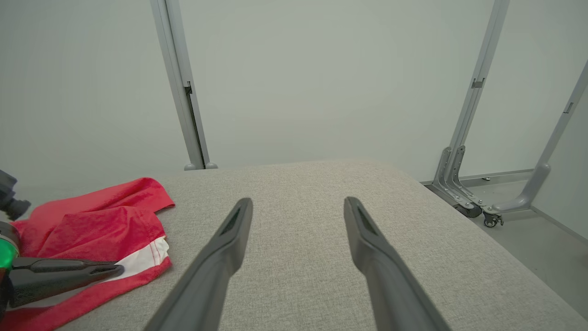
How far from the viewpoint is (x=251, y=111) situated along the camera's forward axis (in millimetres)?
746

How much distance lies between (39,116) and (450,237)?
1.07 metres

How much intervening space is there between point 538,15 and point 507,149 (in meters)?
0.53

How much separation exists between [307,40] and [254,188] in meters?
0.54

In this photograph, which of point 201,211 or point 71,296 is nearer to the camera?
point 71,296

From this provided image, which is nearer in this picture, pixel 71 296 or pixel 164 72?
pixel 71 296

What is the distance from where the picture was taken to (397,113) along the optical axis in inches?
32.72

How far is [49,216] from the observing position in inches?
9.49

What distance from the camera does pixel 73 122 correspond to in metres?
0.67

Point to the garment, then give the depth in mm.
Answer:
(92, 216), 244 mm

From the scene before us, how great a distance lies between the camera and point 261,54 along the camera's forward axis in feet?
2.20

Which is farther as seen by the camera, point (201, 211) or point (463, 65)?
point (463, 65)

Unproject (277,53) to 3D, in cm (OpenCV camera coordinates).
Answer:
(-5.0, -39.6, 67.4)

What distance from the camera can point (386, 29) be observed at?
2.260ft

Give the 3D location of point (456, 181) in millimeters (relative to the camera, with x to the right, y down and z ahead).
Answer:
(745, -18, 1026)

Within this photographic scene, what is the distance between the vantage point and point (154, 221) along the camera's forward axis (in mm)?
269

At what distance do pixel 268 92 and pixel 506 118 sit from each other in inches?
39.26

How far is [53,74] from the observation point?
599mm
